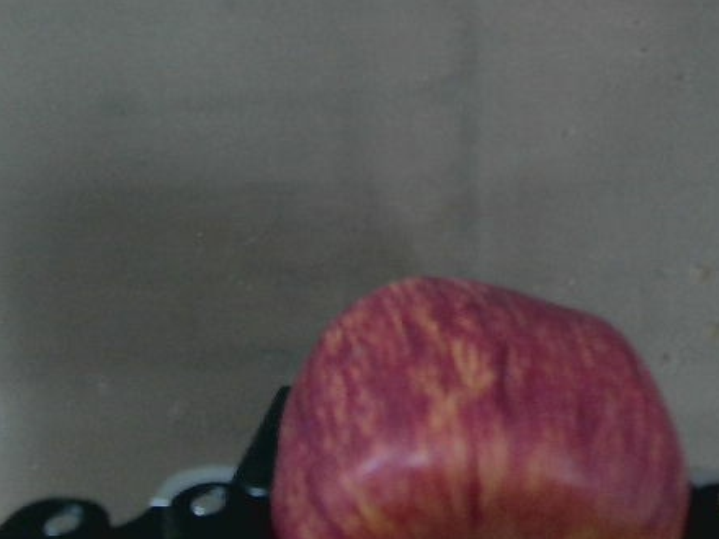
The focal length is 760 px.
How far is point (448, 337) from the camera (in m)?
0.12
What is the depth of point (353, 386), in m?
0.11
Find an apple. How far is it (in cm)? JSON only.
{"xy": [473, 425], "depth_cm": 10.7}
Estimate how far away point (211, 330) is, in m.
0.19
